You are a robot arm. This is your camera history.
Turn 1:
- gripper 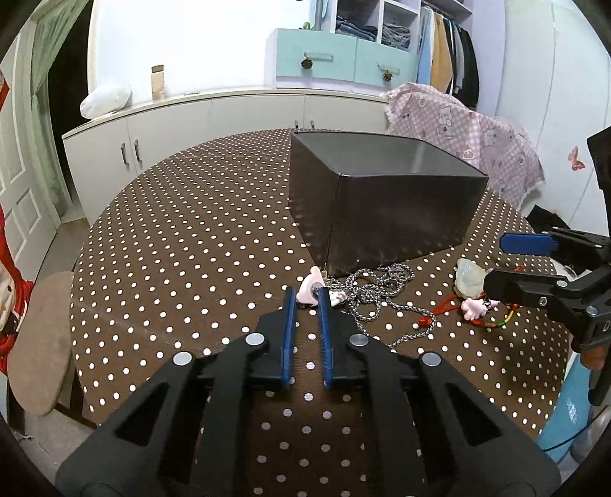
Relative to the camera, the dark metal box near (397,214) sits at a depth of thirteen centimetres.
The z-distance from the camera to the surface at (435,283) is fourteen centimetres.
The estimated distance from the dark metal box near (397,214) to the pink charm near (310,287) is six centimetres.
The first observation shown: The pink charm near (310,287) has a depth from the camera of thirteen centimetres.
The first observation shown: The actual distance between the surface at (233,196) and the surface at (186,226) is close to six centimetres.
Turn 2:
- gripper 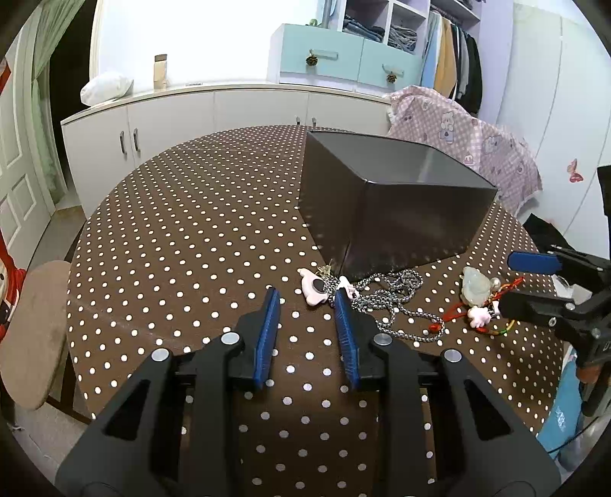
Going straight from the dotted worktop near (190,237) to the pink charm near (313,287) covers ten centimetres.
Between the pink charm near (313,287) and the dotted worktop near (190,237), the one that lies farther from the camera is the dotted worktop.
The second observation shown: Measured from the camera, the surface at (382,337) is eight centimetres away.
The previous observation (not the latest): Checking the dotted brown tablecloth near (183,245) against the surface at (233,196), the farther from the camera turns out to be the surface at (233,196).
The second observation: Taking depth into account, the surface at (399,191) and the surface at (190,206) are seventeen centimetres apart.
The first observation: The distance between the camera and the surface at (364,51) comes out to eighty-two centimetres.
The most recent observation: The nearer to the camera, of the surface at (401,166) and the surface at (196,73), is the surface at (401,166).
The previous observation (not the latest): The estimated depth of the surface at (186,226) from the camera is eighteen centimetres.
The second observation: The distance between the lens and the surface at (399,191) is eleven centimetres.
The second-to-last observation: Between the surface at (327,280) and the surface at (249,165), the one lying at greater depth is the surface at (249,165).
